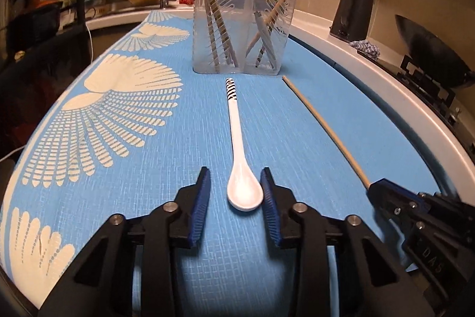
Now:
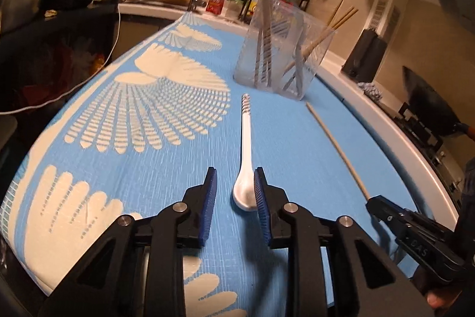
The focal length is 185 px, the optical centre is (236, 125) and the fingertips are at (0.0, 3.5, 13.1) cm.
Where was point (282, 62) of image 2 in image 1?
[243, 35]
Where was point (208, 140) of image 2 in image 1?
[143, 153]
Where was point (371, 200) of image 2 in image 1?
[372, 187]
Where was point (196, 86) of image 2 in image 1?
[143, 90]
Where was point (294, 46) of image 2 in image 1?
[252, 15]
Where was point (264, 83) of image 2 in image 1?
[230, 64]
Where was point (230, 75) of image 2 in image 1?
[190, 65]
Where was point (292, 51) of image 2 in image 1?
[252, 20]
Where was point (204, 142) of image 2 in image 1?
[138, 157]
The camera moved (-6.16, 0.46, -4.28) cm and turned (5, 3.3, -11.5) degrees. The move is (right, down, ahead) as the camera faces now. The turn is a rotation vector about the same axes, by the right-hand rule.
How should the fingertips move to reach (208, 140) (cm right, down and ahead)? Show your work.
Match in image 1: (143, 153)
Lens distortion: too large to triangulate
Estimated depth ≈ 17.2 cm
Right of the camera = (x − centre x) × depth / focal length = (208 − 236) × 17.2 / 185 = -2.6 cm
Down from the camera = (y − centre y) × depth / focal length = (140 − 125) × 17.2 / 185 = 1.4 cm
From the fingertips = (right, down, depth) − fingertips = (-2.6, 1.4, 17.2) − (0.0, 3.5, 13.1) = (-2.6, -2.1, 4.1) cm
Between the fingers? no
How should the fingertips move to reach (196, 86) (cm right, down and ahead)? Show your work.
Match in image 1: (143, 90)
Lens distortion: too large to triangulate
Estimated depth ≈ 24.6 cm
Right of the camera ≈ -5.5 cm
Down from the camera ≈ -5.4 cm
From the fingertips = (right, down, depth) − fingertips = (-5.5, -5.4, 24.6) − (0.0, 3.5, 13.1) = (-5.5, -8.9, 11.5) cm
Between the fingers? no
